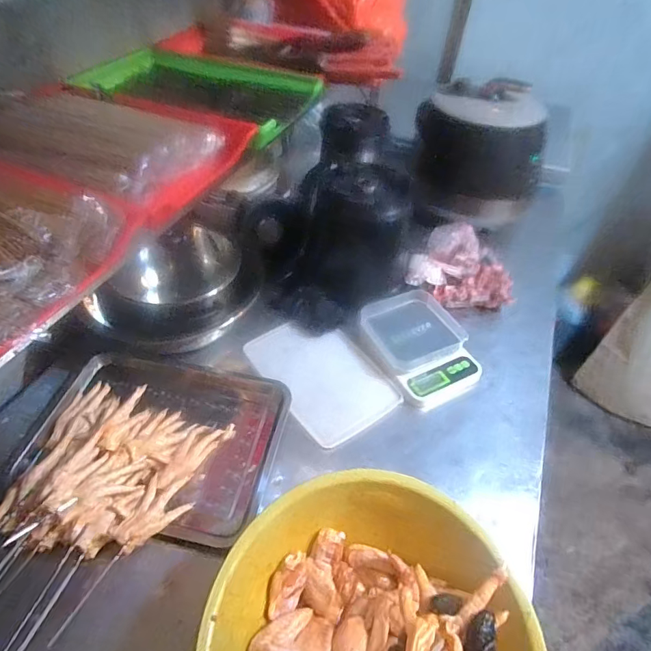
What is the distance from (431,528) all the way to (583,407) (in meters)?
1.400

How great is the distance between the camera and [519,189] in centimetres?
104.1

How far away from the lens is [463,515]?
50.0cm

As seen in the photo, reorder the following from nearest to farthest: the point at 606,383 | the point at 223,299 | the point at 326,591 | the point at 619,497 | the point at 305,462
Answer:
the point at 326,591 < the point at 305,462 < the point at 223,299 < the point at 619,497 < the point at 606,383

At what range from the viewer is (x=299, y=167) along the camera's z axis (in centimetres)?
112.6

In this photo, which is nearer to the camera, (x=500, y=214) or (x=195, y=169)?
(x=195, y=169)

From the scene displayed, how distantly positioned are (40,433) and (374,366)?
1.679 feet

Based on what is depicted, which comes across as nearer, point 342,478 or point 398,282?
point 342,478

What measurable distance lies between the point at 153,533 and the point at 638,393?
1.667 meters

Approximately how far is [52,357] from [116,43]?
525 millimetres

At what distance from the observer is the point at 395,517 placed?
0.520m

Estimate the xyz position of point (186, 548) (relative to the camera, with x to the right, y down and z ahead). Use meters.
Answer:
(-0.171, 0.273, 0.547)

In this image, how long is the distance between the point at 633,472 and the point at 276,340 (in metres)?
1.377

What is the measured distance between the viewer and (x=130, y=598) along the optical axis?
521 millimetres

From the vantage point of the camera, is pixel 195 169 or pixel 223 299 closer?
pixel 195 169

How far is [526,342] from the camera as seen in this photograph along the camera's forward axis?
851mm

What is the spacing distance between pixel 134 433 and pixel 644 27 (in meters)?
1.839

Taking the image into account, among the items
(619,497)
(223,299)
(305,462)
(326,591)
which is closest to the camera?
(326,591)

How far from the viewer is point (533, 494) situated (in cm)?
64.3

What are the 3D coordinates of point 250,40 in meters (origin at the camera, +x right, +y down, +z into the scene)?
(-0.149, -0.566, 0.905)

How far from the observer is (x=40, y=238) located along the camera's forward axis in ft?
1.174

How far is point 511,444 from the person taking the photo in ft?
2.305

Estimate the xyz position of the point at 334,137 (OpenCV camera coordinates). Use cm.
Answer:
(1.7, -38.9, 94.5)
